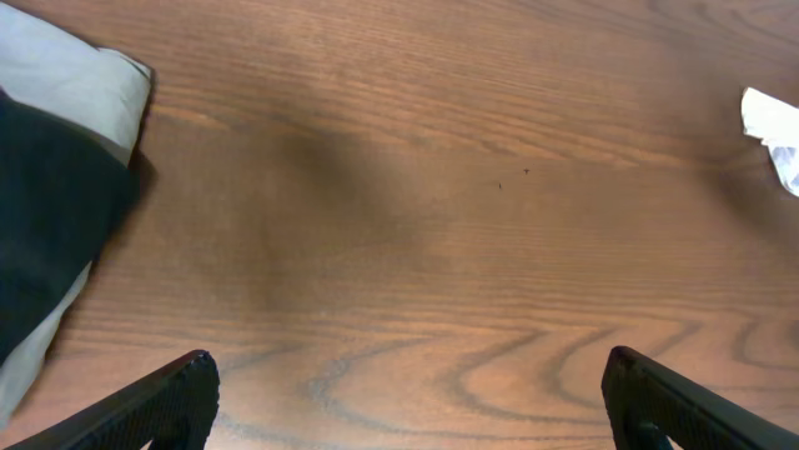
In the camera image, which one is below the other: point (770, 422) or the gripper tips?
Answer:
Point (770, 422)
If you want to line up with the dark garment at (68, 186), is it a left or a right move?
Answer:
left
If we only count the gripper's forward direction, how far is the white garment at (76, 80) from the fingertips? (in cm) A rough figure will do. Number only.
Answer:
23
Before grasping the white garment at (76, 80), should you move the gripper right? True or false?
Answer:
False
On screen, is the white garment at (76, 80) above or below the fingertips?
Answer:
Above
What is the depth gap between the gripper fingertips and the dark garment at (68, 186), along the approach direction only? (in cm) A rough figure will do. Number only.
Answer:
16
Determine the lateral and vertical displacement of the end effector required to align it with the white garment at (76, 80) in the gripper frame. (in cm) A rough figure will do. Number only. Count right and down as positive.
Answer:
-23, -4
